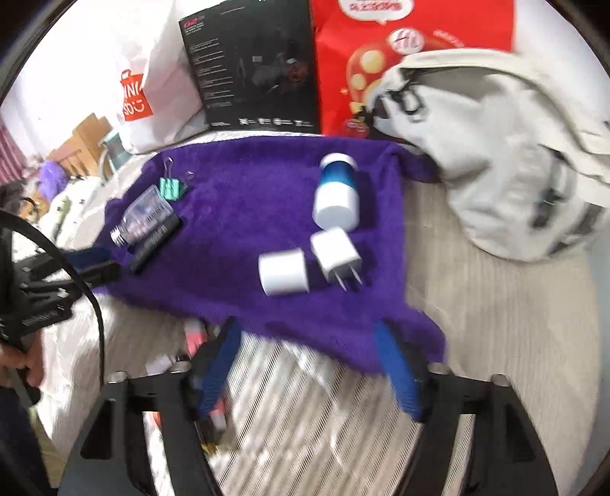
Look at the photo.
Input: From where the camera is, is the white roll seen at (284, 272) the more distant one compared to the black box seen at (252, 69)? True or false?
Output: False
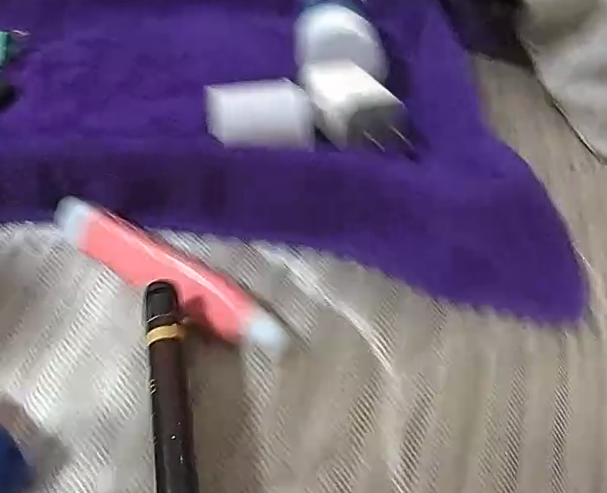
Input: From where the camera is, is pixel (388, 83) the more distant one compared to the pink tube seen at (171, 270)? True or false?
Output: True
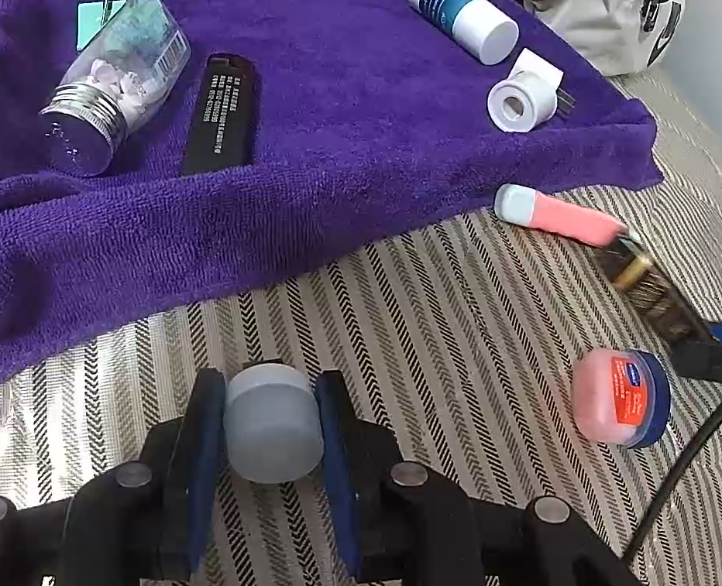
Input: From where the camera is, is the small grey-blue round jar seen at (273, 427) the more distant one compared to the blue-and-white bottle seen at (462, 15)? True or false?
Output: False
